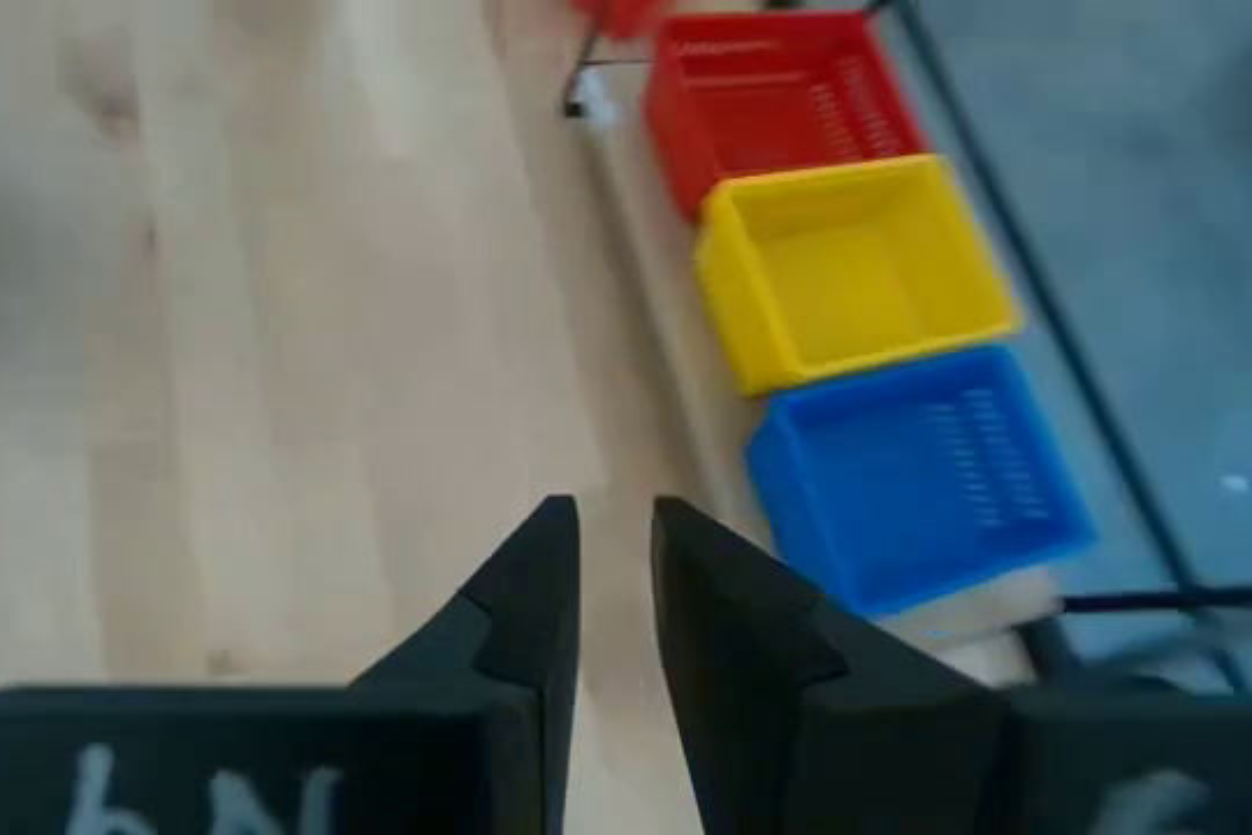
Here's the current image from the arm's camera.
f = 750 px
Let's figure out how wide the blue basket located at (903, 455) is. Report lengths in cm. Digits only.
15.9
